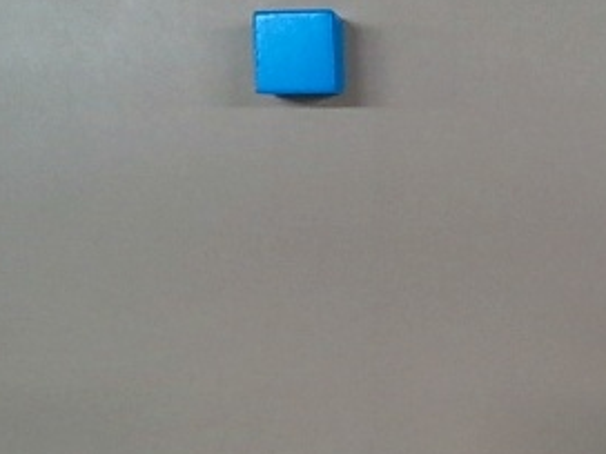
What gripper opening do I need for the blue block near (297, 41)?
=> 5.4 cm
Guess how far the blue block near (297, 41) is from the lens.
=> 52.0 cm
